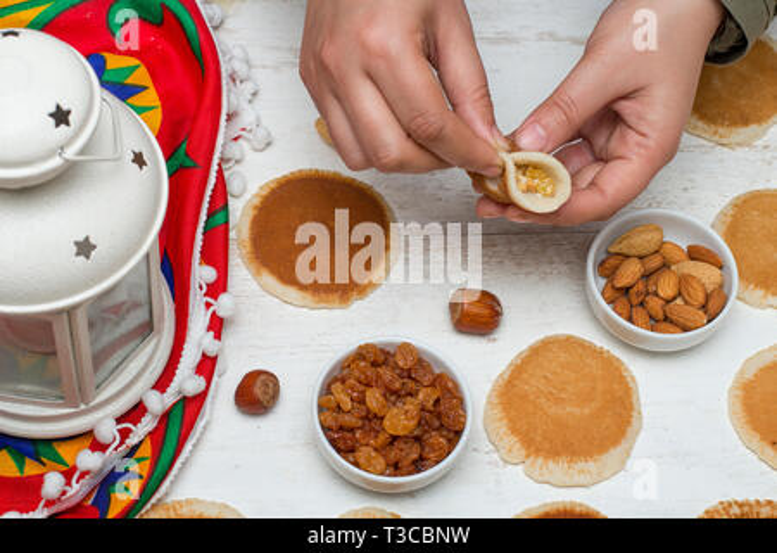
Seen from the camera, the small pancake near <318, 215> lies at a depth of 63.3 cm.
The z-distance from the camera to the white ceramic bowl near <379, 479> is 55.7 cm.
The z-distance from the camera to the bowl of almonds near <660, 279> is 61.1 cm.
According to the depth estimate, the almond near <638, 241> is 61.3 cm from the camera.
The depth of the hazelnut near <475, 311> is 60.6 cm.
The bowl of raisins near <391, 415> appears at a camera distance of 57.0 cm.
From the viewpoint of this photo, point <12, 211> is 46.8 cm away.
